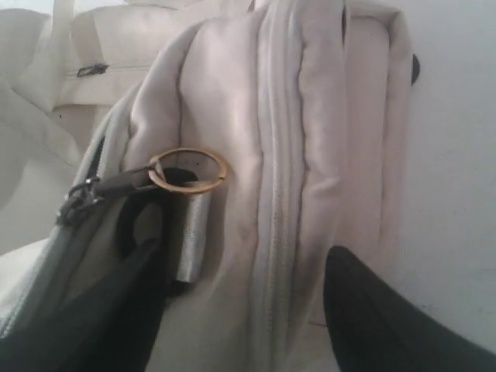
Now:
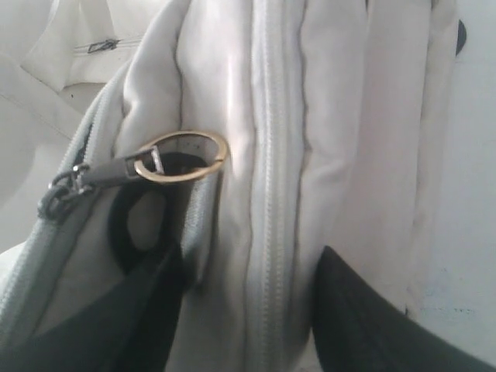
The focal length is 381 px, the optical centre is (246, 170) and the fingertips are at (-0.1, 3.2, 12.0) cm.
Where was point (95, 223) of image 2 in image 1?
[105, 230]
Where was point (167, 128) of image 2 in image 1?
[166, 146]
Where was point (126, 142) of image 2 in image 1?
[134, 159]
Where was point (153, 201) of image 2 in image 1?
[154, 211]
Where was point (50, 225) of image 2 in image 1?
[66, 231]
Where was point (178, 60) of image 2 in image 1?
[181, 89]
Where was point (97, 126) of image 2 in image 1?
[108, 145]
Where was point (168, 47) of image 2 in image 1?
[172, 78]
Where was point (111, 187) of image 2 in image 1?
[120, 197]
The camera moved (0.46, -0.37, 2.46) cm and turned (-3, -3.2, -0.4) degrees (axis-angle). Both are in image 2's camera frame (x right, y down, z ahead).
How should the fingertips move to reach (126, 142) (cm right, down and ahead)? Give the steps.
Match in image 1: (134, 159)
Lens distortion: small
With the camera's turn undone = (134, 159) rotated by (3, 3.2, 0.4) degrees = (157, 139)
Shift in x = 157 - 126 = 31 px
Pixels from centre = 157 - 246 = -89 px
Depth = (focal length × move right - pixels from centre × move ahead) / shift = (381 × 0.46 - (-89) × 2.46) / 31 = (175.26 - (-218.94)) / 31 = 394.2 / 31 = 12.7 cm
Right of the camera = (x - centre x) × depth / focal length = (126 - 246) × 12.7 / 381 = -4.0 cm
Down from the camera = (y - centre y) × depth / focal length = (142 - 170) × 12.7 / 381 = -0.9 cm
From the fingertips = (right, down, depth) - fingertips = (-4.0, -0.9, 12.7) - (-0.1, 3.2, 12.0) = (-3.9, -4.1, 0.7) cm
Between the fingers? no
